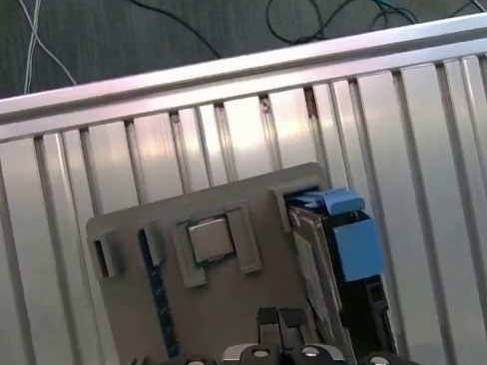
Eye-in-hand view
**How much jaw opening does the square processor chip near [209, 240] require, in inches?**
1.2 in

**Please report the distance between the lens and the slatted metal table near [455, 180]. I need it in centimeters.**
35.0 cm

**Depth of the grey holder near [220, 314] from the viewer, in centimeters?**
33.3 cm

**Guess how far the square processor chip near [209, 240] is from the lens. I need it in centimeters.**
32.5 cm

